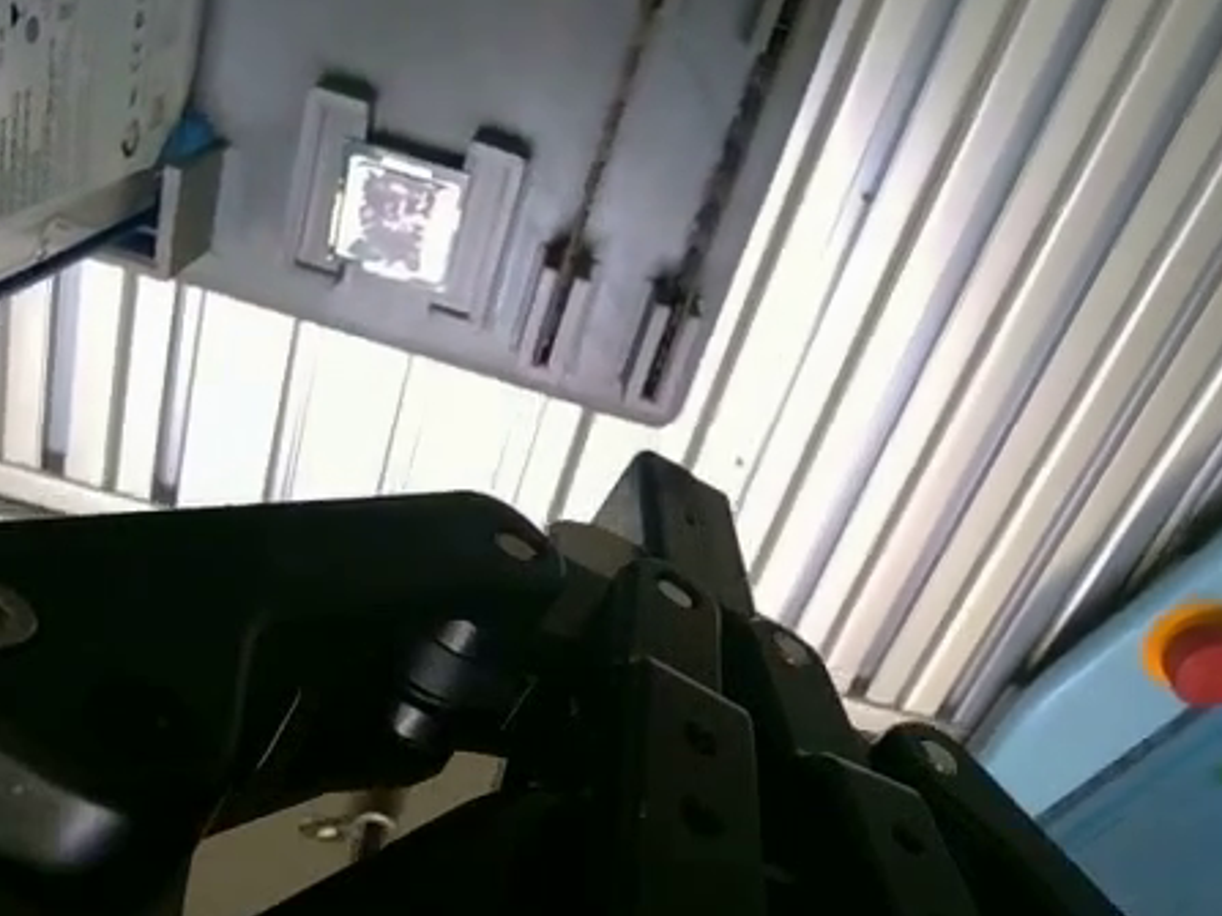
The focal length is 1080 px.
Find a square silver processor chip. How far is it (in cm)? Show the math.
Pixel: (400, 206)
Endpoints: (341, 202), (457, 232)
Apparent size = √((457 - 341)² + (232 - 202)²) = 120 px
Actual size ≈ 3.5 cm
Distance = focal length × actual size / apparent size = 1080 × 3.5 / 120 = 31.5 cm
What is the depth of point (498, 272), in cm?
33.9
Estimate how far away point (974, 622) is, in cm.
42.0
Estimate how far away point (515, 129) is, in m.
0.321
